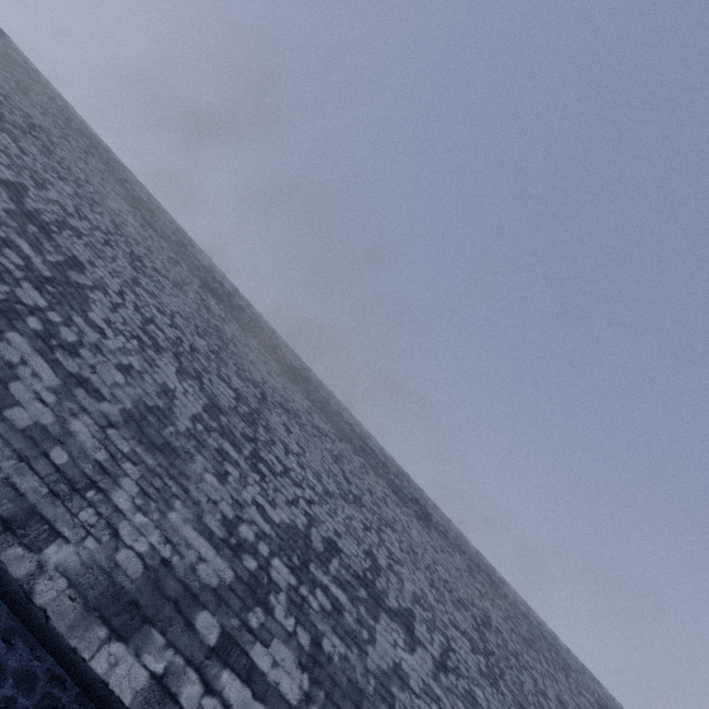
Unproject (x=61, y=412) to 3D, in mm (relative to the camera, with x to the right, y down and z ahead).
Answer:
(-3734, 724, 5011)

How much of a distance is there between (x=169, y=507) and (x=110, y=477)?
84 cm

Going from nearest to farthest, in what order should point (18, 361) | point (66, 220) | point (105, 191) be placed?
point (18, 361) < point (66, 220) < point (105, 191)

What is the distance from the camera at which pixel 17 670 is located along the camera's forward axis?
3567mm

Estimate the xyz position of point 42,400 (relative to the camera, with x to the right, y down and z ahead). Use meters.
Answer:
(-3.90, 0.57, 4.90)

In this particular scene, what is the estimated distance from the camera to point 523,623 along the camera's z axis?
473 inches

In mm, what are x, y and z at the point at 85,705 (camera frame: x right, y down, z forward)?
(-2436, 3154, 3694)

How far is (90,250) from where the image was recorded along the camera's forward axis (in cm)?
788

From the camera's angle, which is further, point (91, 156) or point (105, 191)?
point (91, 156)

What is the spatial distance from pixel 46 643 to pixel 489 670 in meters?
8.53

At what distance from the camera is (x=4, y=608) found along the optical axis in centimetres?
365

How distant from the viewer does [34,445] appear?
447 cm

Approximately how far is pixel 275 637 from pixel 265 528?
1.53 metres

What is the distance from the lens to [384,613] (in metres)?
7.38

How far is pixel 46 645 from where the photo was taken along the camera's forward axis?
3.56 m

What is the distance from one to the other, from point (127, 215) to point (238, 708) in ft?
34.7

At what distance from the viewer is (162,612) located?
441 centimetres

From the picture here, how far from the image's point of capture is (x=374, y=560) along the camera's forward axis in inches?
328

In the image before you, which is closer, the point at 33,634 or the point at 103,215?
the point at 33,634

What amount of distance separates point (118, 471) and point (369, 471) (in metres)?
7.15

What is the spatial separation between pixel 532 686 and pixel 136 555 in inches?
386

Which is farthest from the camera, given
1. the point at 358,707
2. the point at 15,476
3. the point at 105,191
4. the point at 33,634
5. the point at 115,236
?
the point at 105,191

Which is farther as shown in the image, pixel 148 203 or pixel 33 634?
pixel 148 203
